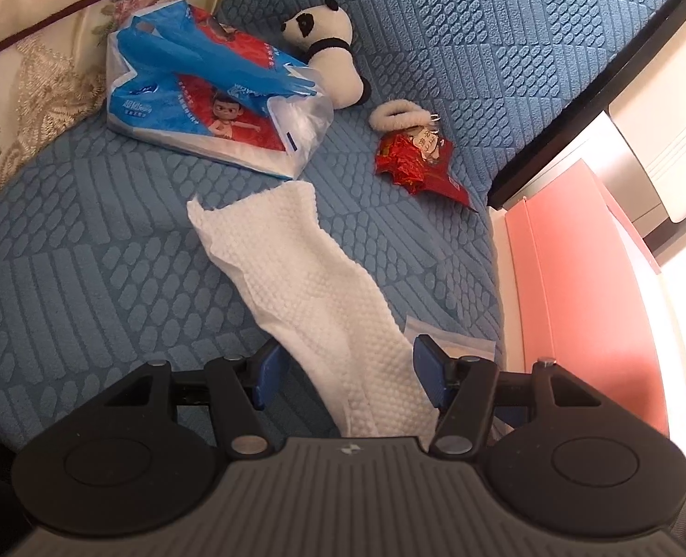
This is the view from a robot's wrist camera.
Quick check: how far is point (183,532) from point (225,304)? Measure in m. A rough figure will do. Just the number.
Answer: 0.14
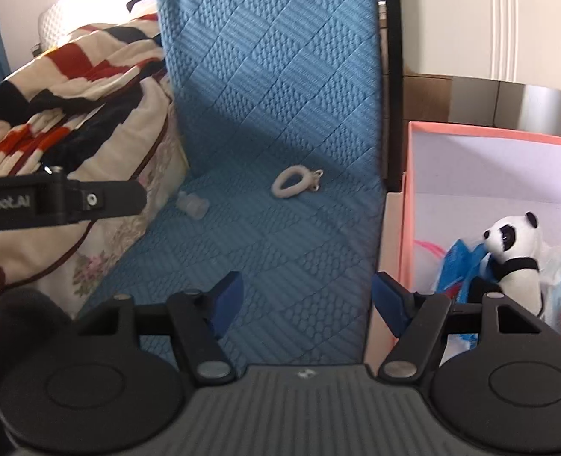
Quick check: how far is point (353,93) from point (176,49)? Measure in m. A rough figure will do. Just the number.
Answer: 0.30
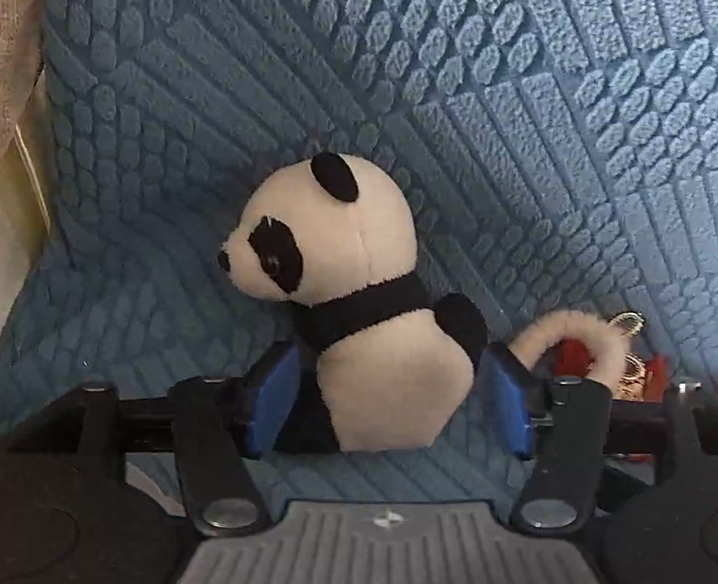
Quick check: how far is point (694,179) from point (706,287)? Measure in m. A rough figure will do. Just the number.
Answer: 0.07
